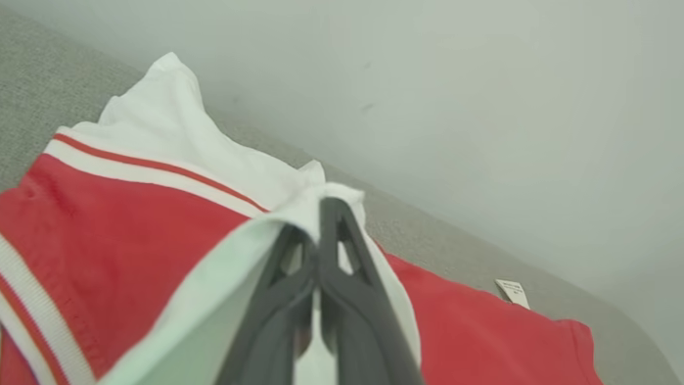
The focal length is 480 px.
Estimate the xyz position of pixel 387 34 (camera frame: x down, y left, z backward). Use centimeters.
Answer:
(-14.8, -4.2, -44.8)

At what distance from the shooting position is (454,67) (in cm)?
47.8

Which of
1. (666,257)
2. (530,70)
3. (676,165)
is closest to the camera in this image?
(530,70)

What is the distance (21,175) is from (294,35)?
0.30 meters

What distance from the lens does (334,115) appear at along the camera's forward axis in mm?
500

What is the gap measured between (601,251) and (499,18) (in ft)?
1.36

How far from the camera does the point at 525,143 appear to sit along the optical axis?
552 millimetres

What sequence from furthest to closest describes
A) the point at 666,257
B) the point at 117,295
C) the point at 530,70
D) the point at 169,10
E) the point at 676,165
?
1. the point at 666,257
2. the point at 676,165
3. the point at 530,70
4. the point at 169,10
5. the point at 117,295

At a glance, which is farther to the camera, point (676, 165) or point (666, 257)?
point (666, 257)

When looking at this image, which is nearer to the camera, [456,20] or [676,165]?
[456,20]

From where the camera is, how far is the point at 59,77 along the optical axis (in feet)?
0.80

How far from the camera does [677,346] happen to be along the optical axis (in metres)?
0.92

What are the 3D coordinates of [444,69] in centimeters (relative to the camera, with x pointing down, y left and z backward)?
(-12.3, -10.2, -47.9)

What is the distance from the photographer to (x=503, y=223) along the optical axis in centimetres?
63.7

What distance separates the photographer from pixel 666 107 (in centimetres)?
53.8

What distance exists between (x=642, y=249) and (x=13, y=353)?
2.559 ft

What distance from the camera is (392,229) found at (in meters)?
0.40

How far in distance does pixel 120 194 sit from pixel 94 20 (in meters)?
0.28

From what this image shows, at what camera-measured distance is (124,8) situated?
0.40m

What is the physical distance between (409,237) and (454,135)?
0.574ft

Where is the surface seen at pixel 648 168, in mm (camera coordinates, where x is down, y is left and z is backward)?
(-30, -376, -597)

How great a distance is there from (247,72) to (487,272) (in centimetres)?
30.1
